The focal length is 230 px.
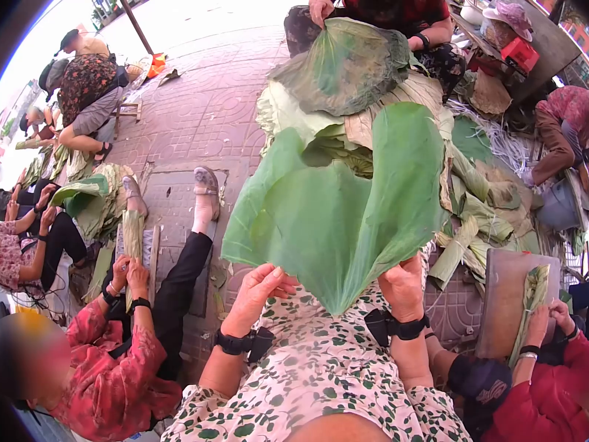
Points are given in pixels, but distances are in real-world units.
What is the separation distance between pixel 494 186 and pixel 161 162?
5.716 feet

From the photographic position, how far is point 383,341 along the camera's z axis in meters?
0.326

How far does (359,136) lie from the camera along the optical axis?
482 mm

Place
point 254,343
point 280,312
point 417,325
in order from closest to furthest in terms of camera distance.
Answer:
point 417,325
point 254,343
point 280,312

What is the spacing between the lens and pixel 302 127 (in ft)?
1.761

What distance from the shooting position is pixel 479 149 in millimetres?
960

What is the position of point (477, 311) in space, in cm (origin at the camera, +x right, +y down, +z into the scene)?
(82.4, 40.6, 72.2)

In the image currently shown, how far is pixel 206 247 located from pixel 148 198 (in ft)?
1.683

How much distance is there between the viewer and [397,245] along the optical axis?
0.830ft

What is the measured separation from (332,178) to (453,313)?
816mm

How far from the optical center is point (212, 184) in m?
0.822

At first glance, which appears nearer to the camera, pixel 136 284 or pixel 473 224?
pixel 136 284

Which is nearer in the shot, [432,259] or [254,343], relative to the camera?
[254,343]

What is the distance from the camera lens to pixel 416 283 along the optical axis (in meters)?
0.260

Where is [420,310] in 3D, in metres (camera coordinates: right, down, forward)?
(0.188, 0.134, 0.285)

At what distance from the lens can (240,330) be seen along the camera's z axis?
332mm

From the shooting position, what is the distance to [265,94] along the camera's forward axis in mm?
639

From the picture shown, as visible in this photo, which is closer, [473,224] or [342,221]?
[342,221]

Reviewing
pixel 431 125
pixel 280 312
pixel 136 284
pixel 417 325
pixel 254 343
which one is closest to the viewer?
pixel 431 125

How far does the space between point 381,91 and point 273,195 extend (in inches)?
13.99

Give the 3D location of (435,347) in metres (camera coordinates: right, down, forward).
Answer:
(0.464, 0.423, 0.562)

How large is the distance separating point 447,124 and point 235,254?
33.86 inches

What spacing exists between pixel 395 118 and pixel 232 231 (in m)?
0.355
